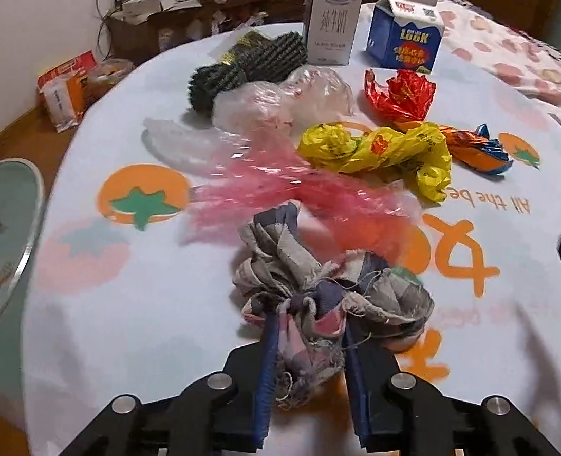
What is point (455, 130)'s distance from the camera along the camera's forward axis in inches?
8.88

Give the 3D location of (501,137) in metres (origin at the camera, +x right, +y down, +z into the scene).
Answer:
(0.229, -0.100, 0.266)

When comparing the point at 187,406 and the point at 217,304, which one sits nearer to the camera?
the point at 187,406

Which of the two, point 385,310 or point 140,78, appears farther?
point 140,78

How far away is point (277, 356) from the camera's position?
0.095 metres

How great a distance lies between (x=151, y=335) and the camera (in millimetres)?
130

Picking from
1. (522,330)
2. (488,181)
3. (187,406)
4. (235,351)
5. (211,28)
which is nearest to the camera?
(187,406)

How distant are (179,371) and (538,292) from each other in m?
0.214

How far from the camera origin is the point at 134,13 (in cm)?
126.5

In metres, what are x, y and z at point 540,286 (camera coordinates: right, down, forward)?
(0.172, 0.037, 0.156)

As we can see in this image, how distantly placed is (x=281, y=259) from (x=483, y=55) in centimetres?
95.8

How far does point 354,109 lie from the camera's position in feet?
0.878

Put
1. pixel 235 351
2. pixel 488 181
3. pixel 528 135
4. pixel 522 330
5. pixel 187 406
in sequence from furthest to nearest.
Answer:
pixel 528 135, pixel 488 181, pixel 522 330, pixel 235 351, pixel 187 406

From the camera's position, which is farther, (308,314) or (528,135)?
(528,135)

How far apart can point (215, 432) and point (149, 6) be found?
1.793 m

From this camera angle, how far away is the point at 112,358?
0.120 m

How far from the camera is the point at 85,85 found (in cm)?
129.1

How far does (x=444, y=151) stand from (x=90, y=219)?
234mm

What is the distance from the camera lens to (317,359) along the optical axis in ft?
0.335

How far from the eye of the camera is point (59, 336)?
12.7 centimetres

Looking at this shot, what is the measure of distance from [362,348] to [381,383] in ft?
0.057

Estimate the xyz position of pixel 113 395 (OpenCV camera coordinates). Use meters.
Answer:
(-0.075, 0.071, 0.111)

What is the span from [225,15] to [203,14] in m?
0.216
